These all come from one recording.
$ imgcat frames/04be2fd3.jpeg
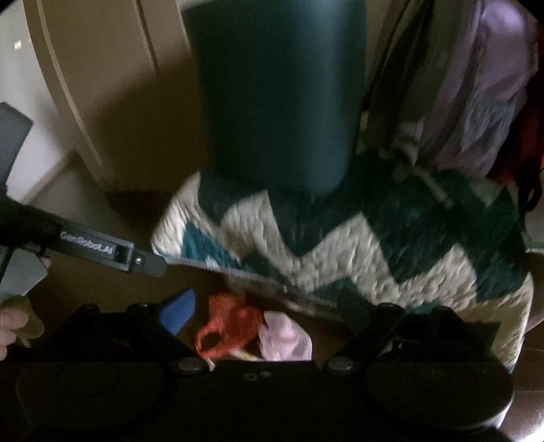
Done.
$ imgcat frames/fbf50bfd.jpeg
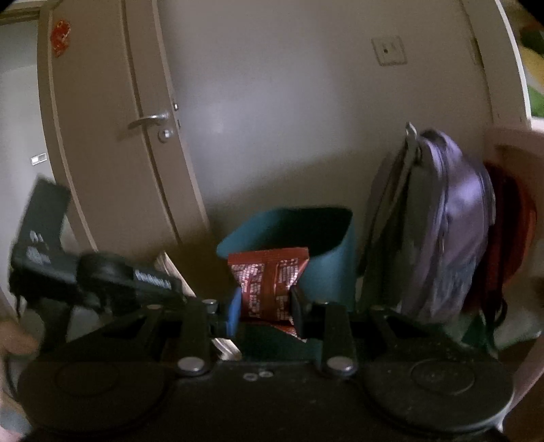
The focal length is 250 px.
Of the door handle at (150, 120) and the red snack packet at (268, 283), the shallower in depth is the red snack packet.
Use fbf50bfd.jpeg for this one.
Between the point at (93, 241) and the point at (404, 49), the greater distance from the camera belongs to the point at (93, 241).
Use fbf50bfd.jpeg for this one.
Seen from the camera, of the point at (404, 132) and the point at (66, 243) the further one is the point at (66, 243).
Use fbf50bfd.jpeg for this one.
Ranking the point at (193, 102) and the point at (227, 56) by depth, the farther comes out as the point at (193, 102).
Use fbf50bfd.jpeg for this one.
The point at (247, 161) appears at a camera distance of 787 mm.
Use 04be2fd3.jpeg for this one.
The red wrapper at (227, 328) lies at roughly 593 mm from the camera.
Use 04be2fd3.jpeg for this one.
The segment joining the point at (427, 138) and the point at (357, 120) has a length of 117 mm.
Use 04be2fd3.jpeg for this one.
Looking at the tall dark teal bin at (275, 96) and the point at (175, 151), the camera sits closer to the tall dark teal bin at (275, 96).
